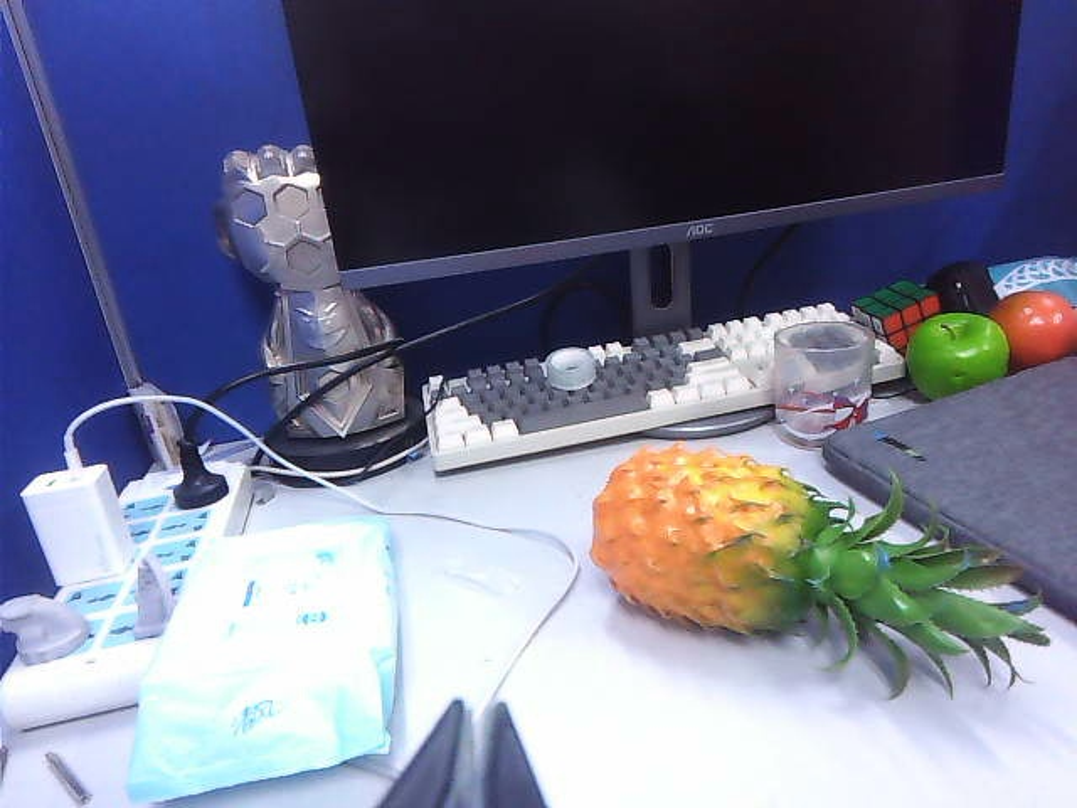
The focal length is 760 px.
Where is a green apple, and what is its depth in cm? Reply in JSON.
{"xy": [960, 349], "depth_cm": 65.2}
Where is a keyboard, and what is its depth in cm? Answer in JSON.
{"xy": [510, 411], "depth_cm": 68.7}
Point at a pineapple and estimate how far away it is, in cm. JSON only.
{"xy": [712, 539], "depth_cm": 39.2}
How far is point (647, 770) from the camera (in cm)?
35.4
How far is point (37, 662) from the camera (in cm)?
42.0
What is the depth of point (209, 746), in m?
0.340
